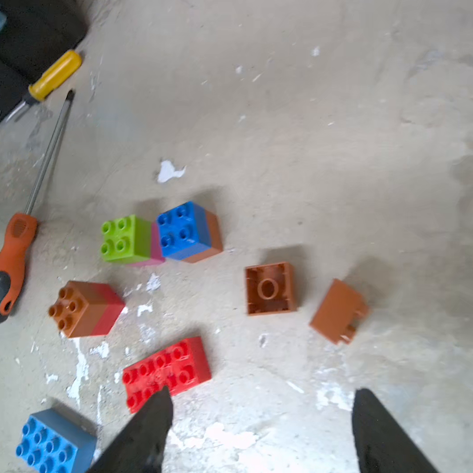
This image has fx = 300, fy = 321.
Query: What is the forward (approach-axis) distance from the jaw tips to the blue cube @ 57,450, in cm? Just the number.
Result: 8.2
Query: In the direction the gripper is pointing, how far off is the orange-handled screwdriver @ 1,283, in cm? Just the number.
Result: 18.6
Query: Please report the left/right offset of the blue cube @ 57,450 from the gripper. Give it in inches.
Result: left 6.5
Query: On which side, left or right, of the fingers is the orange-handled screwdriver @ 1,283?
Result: left
